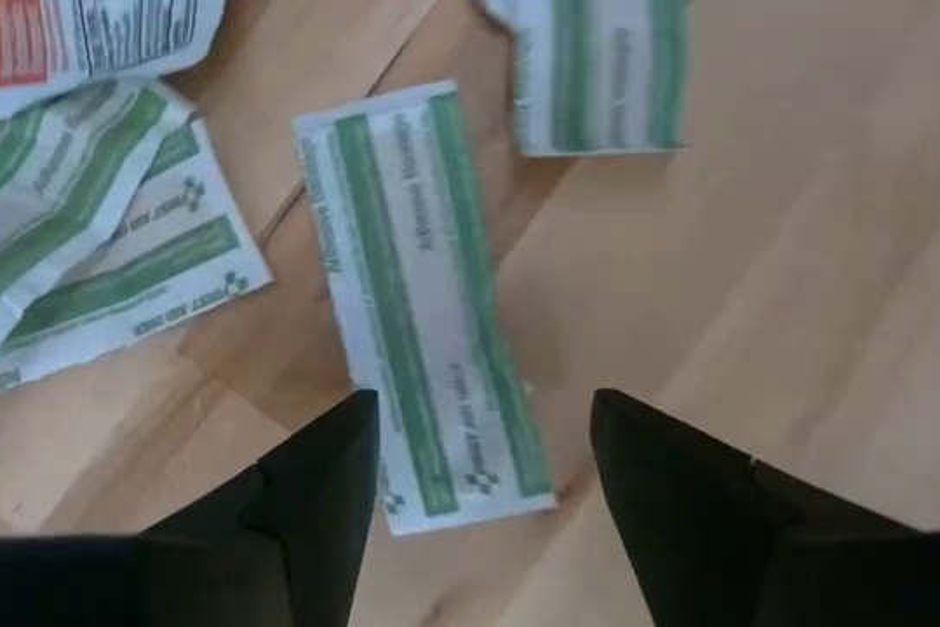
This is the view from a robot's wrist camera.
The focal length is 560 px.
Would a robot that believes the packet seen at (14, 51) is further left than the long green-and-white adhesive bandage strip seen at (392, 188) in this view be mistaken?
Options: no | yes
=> no
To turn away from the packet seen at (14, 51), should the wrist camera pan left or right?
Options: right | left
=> right
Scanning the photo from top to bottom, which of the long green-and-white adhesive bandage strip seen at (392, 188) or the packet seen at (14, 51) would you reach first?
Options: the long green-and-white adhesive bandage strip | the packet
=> the packet
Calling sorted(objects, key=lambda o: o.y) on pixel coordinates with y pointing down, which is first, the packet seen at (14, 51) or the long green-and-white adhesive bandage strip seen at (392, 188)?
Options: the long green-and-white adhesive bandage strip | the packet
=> the packet
